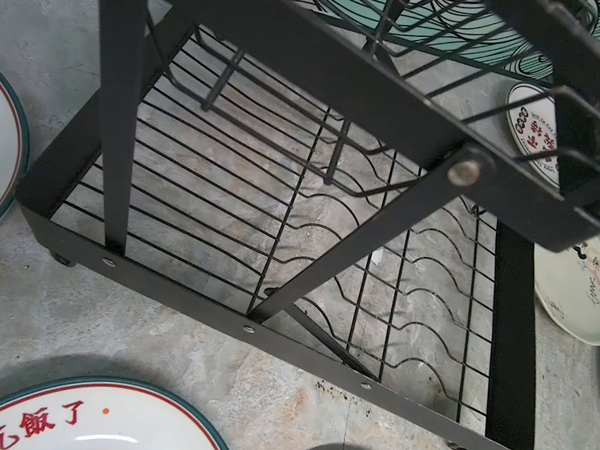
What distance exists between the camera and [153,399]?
0.799 ft

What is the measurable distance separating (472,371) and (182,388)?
0.290m

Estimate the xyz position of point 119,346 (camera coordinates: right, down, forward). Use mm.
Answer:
(-129, 83, 268)

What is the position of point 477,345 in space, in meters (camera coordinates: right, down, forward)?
(0.196, 0.125, 0.388)

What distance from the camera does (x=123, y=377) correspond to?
24.0 centimetres

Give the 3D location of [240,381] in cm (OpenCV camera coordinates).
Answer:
(-4.7, 11.6, 28.7)

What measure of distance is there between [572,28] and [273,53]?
0.230ft

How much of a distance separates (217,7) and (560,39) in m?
0.081

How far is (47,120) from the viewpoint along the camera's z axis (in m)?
0.318

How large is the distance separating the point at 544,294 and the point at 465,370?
0.577 ft

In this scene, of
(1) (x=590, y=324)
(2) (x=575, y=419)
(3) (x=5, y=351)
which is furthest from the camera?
(1) (x=590, y=324)

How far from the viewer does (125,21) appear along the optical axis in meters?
0.107

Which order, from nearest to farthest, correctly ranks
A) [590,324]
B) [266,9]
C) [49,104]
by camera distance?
[266,9], [49,104], [590,324]

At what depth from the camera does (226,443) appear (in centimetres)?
26.6

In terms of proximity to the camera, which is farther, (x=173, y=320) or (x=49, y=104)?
(x=49, y=104)

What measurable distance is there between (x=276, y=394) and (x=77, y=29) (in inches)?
13.77

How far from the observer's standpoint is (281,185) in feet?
1.209

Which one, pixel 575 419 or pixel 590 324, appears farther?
pixel 590 324

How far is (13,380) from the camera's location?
0.240m

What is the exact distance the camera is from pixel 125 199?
180 mm

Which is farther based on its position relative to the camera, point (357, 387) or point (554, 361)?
point (554, 361)

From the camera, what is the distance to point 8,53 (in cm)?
33.0

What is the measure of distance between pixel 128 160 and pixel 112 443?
7.26 inches
